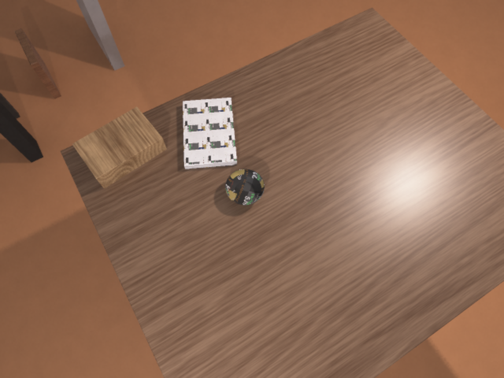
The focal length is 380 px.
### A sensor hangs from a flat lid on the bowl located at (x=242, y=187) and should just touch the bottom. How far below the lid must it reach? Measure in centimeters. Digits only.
3.2

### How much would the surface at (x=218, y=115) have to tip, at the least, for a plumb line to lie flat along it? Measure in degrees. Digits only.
90

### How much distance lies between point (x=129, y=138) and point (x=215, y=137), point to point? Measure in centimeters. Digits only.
25.4

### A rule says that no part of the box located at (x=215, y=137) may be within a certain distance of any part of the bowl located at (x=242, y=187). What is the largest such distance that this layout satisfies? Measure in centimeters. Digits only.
4.0

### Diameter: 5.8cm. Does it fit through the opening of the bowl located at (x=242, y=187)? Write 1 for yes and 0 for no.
1

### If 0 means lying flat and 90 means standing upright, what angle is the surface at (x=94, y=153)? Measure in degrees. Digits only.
0

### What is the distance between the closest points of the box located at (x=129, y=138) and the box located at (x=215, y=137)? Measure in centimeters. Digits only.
5.5

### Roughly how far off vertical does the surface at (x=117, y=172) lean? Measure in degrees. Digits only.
0

